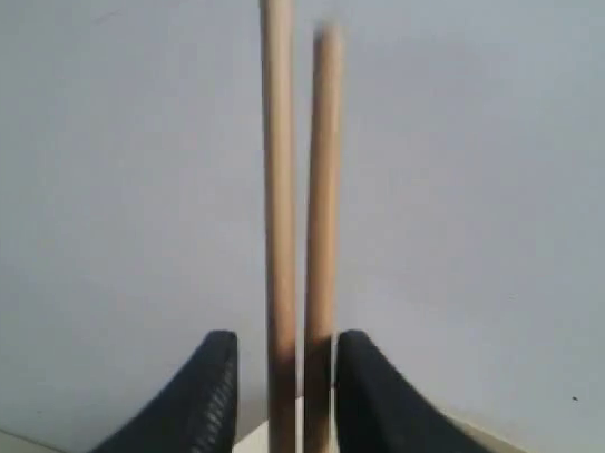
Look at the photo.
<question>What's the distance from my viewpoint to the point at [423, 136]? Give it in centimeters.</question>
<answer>26.3 cm</answer>
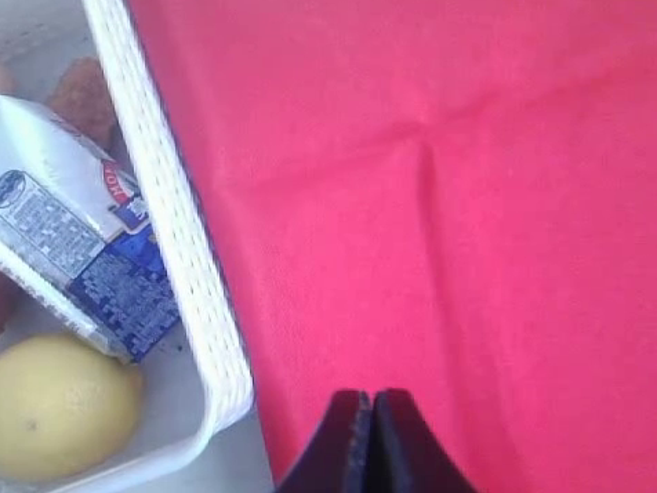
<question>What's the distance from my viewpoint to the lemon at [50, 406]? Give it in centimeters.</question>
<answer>25.3 cm</answer>
